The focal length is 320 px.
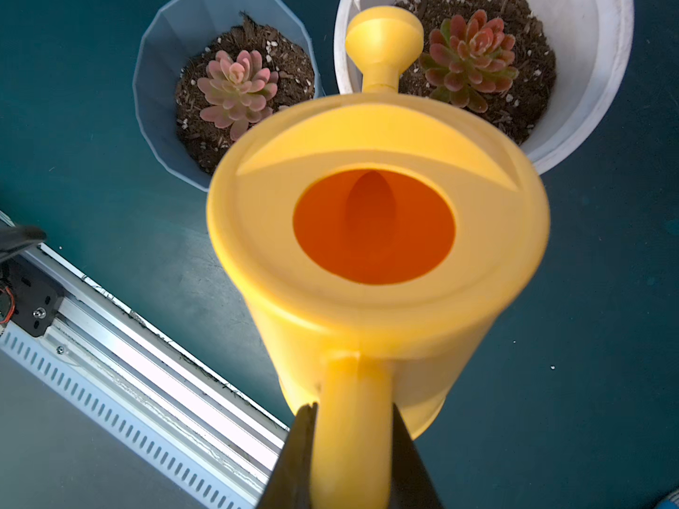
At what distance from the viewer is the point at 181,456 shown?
399mm

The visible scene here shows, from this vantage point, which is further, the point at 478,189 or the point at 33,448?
the point at 33,448

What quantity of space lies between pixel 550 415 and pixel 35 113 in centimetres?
68.2

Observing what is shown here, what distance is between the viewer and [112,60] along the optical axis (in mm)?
359

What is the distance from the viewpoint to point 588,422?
0.348 meters

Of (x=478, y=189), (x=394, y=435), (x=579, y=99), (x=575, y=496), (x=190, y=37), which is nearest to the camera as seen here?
(x=394, y=435)

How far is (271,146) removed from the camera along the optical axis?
0.089 m

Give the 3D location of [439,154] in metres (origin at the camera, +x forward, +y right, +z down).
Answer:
(0.094, 0.029, -0.028)

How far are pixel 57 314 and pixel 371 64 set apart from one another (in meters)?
0.479

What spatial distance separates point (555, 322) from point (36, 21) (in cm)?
67.4

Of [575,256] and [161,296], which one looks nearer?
[575,256]

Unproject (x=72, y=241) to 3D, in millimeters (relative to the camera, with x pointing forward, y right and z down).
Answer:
(388, -334, -16)

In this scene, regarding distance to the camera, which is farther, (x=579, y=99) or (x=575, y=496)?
(x=575, y=496)

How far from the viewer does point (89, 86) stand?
1.198 ft

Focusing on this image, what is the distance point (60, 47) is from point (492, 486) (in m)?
0.692

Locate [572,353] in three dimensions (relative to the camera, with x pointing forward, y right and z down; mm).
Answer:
(342, 247, 97)

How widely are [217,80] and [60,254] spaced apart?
1.067 feet

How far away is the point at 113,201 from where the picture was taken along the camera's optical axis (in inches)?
14.86

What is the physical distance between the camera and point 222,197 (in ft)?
0.257

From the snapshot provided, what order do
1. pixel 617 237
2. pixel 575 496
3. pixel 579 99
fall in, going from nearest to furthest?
pixel 579 99 → pixel 617 237 → pixel 575 496

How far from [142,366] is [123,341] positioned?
3.8cm

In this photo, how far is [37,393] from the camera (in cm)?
41.6

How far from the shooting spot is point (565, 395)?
0.347 m
